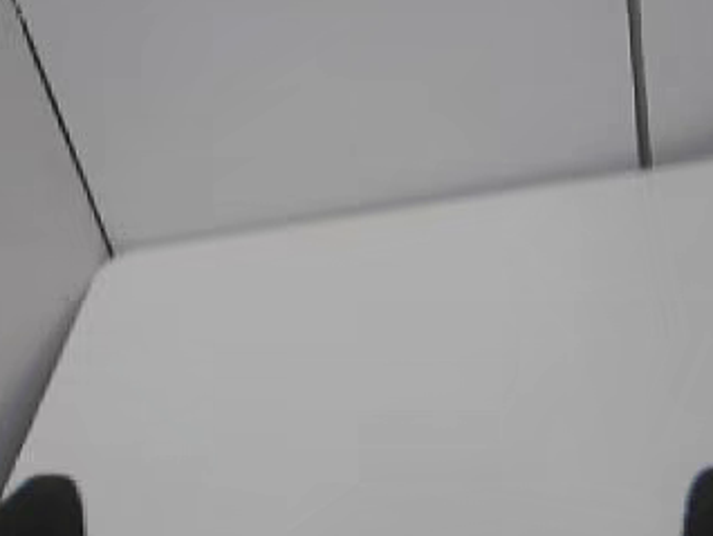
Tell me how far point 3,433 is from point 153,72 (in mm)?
223

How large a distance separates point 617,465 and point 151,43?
35.6 cm

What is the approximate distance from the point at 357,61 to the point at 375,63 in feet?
0.035

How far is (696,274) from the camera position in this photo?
0.595 m

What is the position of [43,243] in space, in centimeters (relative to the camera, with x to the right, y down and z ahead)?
(-18.8, -1.5, 66.4)

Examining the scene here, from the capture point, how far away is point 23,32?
64.8 centimetres

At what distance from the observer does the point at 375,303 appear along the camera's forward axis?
24.75 inches

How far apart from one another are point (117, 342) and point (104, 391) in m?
0.048

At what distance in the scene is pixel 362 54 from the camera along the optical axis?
64.2 cm

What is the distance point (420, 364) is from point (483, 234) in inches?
5.09

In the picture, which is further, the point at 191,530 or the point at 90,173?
the point at 90,173

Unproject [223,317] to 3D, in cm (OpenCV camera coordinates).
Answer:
(-7.8, 2.9, 64.7)

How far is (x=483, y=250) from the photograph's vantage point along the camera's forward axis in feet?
2.151

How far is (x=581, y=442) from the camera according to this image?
50.2cm

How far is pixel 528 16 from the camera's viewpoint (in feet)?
2.063

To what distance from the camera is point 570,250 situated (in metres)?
0.637

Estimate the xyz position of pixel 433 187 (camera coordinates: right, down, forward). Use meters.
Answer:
(0.049, -0.051, 0.691)

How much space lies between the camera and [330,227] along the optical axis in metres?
0.714
